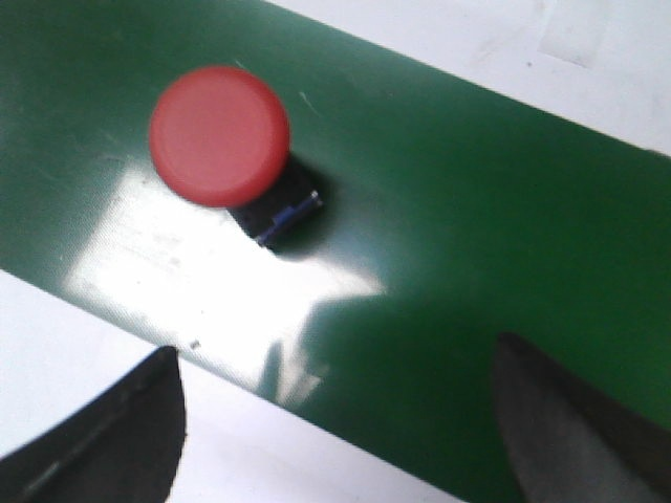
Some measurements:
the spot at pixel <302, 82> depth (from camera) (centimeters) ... 21
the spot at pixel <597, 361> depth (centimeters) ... 19
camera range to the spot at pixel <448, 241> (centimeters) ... 20
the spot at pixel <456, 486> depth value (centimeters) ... 19
